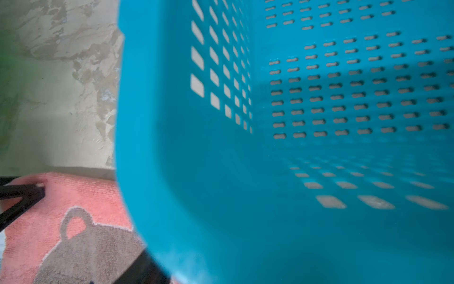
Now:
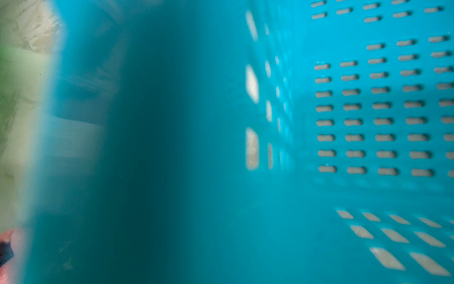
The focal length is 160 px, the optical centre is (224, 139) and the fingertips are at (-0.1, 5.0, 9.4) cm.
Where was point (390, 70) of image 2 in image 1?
[319, 63]
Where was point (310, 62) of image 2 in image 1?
[266, 59]
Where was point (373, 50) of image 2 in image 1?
[308, 50]
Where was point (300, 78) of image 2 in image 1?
[259, 72]
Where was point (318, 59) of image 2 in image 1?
[271, 57]
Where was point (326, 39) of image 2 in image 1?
[276, 43]
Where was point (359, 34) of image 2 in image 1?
[299, 38]
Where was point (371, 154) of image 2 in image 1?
[309, 122]
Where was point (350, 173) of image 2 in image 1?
[295, 137]
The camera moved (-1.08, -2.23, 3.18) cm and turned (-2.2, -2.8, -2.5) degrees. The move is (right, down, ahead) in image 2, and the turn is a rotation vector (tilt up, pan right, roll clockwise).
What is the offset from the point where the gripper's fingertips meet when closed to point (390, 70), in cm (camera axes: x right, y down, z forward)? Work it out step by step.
Same point in image 1: (319, 63)
Lens distortion: small
Corrected for the turn = (319, 63) rotated by (2.2, 2.8, 2.5) degrees = (335, 57)
Shift in x = 335 - 390 = -55 px
Pixels from centre = 335 - 224 = 111 px
Depth = (focal length * move right - pixels from centre * move ahead) / shift = (160 * (-1.08) - 111 * 3.18) / (-55) = (-172.8 - 352.98) / (-55) = -525.78 / (-55) = 9.6 cm
Right of the camera: about 10.0 cm
Down from the camera: about -3.9 cm
Offset = (right, down, depth) - fingertips = (10.0, -3.9, 9.6) - (-0.1, 5.0, 9.4) = (10.1, -8.9, 0.2) cm
Between the fingers? no
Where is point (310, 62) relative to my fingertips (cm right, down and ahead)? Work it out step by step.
Same point in image 1: (266, 59)
Lens distortion: small
Corrected for the turn = (266, 59) rotated by (2.2, 2.8, 2.5) degrees = (279, 52)
Shift in x = 279 - 310 = -31 px
Pixels from centre = 279 - 224 = 55 px
Depth = (focal length * move right - pixels from centre * move ahead) / shift = (160 * (-1.08) - 55 * 3.18) / (-31) = (-172.8 - 174.9) / (-31) = -347.7 / (-31) = 11.2 cm
Right of the camera: about 6.0 cm
Down from the camera: about -5.1 cm
Offset = (right, down, depth) - fingertips = (6.0, -5.1, 11.2) - (-0.1, 5.0, 9.4) = (6.1, -10.1, 1.8) cm
Between the fingers? no
